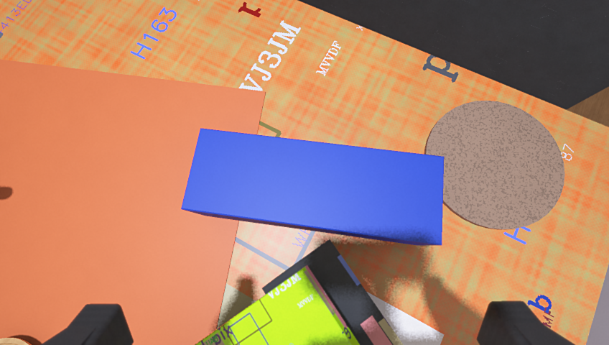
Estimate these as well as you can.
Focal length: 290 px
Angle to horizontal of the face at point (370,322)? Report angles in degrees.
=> 0 deg
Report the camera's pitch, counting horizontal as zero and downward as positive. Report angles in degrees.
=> 76 deg
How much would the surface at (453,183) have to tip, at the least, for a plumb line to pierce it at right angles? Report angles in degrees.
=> 0 deg
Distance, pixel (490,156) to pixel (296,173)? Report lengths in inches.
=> 6 in
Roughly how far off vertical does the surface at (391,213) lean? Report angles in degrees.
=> 90 deg
